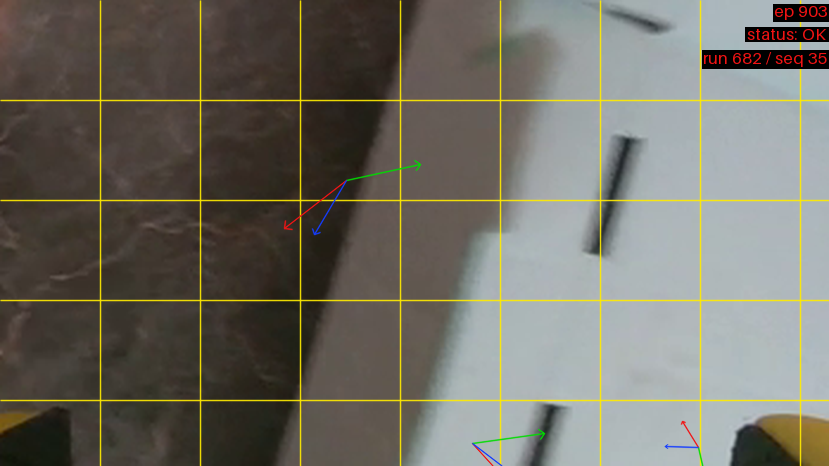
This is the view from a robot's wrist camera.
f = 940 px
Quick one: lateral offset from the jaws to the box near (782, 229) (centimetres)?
6.9 cm to the right

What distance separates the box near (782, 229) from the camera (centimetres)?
16.9 cm

